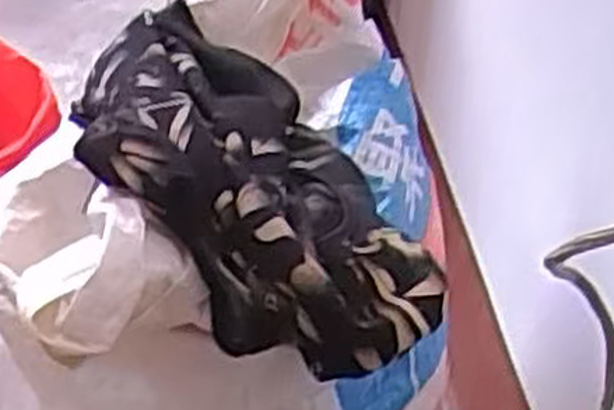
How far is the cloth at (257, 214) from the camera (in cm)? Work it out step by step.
Edge pixels: (113, 39), (383, 367)
Actual size ≈ 28.7 cm
Apparent size = sqrt((383 - 113)^2 + (367 - 39)^2) = 425 px
Focal length ≈ 1070 px
Distance from the camera = focal length * actual size / apparent size = 1070 * 28.7 / 425 = 72.3 cm
